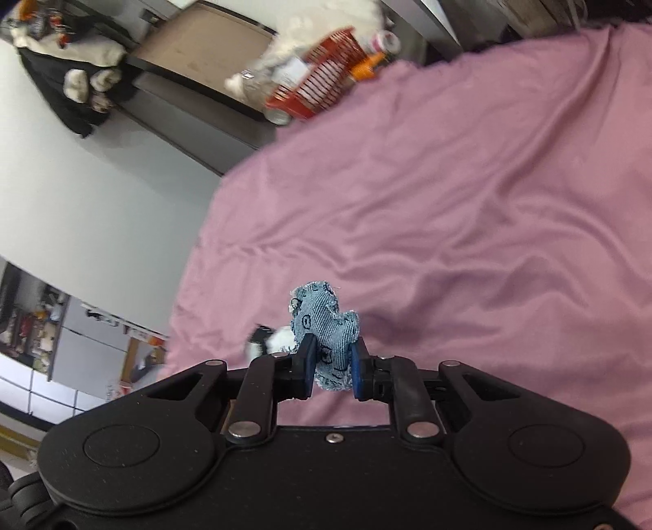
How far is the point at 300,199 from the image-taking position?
37.3cm

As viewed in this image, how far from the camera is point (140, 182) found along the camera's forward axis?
1.228 metres

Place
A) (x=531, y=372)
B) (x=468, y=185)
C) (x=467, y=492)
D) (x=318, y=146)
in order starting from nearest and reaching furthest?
(x=467, y=492) < (x=531, y=372) < (x=468, y=185) < (x=318, y=146)

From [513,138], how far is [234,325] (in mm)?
370

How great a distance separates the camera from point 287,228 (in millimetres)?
369

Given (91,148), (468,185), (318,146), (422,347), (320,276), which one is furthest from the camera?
(91,148)

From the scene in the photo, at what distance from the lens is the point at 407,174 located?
263mm

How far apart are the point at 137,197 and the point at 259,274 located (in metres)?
1.252

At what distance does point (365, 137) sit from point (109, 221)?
4.381 feet

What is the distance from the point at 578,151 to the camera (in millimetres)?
156

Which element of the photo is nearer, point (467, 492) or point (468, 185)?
point (467, 492)

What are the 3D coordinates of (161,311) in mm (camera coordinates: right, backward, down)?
(-847, -1304, 209)

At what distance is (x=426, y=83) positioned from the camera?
0.291 meters

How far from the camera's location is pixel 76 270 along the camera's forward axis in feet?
3.282

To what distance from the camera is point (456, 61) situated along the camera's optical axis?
10.72 inches

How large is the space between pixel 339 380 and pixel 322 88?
0.475m

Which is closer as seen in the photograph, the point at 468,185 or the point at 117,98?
the point at 468,185

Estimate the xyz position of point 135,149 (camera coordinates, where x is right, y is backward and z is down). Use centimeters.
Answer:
(-99.2, -118.9, -59.3)

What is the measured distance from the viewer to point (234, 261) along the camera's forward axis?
430mm

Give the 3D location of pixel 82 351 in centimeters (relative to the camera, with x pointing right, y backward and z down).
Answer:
(-201.3, -173.6, 66.2)

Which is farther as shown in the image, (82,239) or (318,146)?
(82,239)

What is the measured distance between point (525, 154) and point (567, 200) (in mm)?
46

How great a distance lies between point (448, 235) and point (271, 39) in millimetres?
877
